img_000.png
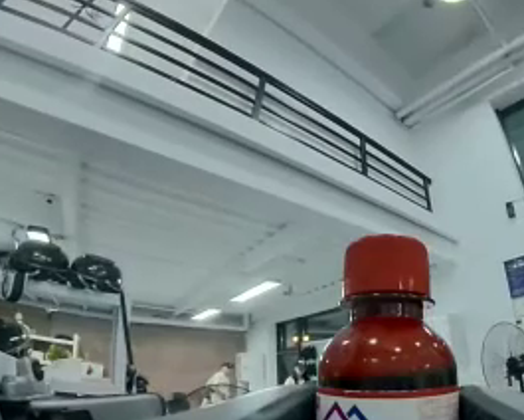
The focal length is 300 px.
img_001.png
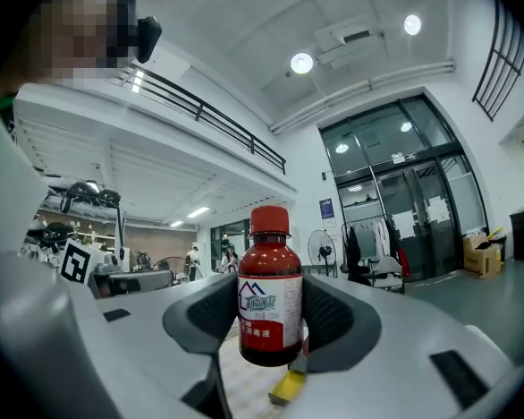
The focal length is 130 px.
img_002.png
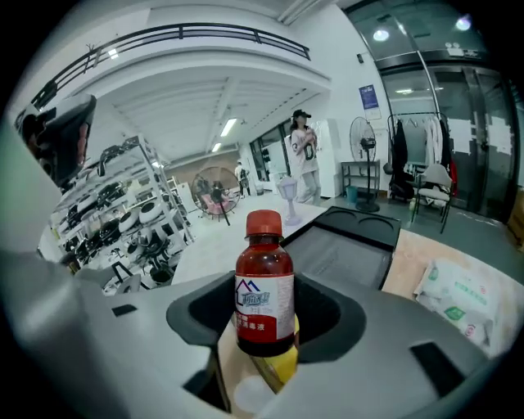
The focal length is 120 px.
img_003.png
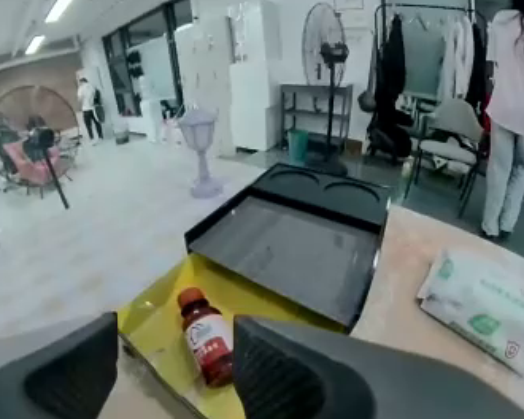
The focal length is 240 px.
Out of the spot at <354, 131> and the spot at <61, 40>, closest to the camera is the spot at <354, 131>.
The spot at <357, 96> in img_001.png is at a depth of 281 centimeters.
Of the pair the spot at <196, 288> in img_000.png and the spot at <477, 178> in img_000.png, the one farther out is the spot at <196, 288> in img_000.png.
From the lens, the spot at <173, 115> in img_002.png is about 196 centimeters away.
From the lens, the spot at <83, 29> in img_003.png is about 382 centimeters away.
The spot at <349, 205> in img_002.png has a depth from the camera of 219 centimeters.
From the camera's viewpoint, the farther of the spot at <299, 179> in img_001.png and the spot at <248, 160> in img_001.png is the spot at <299, 179> in img_001.png.
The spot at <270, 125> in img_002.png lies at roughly 414 centimeters from the camera.
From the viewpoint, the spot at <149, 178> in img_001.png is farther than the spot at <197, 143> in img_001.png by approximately 71 centimeters.
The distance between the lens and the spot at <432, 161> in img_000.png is 416 centimeters.
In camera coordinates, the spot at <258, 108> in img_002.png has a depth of 309 centimeters.
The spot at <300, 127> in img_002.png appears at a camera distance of 153 centimeters.
